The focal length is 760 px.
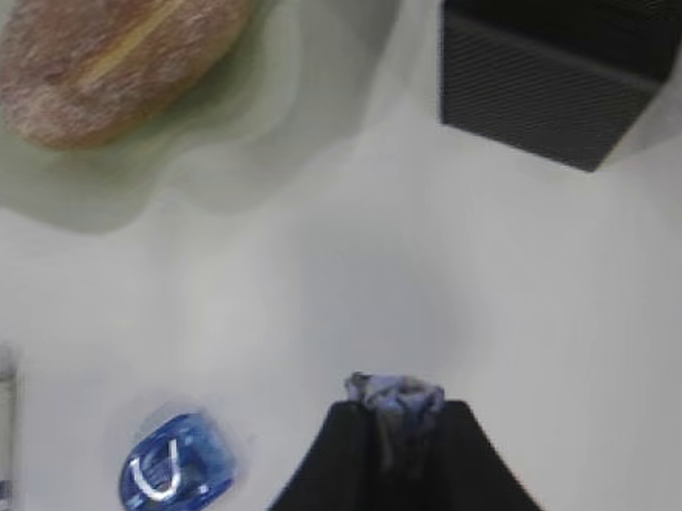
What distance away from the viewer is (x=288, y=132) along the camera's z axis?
0.341 meters

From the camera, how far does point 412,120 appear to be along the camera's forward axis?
1.095 feet

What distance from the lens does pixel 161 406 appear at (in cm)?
33.2

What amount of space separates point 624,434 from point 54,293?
0.823 feet

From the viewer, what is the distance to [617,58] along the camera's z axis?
219mm

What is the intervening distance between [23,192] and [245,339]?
104 millimetres

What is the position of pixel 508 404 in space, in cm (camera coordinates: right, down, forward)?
(6.9, 6.2, 31.1)

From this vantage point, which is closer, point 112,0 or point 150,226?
point 112,0

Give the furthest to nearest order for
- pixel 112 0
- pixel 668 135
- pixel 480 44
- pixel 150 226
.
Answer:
pixel 150 226, pixel 668 135, pixel 112 0, pixel 480 44

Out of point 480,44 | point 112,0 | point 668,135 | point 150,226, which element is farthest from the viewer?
point 150,226

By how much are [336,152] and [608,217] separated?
4.77 inches

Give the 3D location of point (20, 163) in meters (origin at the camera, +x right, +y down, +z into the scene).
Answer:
(-0.131, -0.038, 0.327)

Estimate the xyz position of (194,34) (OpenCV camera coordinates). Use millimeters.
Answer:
(-56, -85, 300)

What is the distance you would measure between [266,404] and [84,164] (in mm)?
127

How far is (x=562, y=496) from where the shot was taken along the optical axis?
30.3 cm

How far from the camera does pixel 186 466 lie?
0.313m

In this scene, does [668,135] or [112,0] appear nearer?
[112,0]

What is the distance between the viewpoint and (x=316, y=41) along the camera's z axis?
34.5cm

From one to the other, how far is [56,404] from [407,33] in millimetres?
222

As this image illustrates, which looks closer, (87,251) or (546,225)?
(546,225)

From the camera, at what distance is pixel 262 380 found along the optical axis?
0.327m

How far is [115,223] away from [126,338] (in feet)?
0.211

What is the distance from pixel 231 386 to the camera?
1.079ft
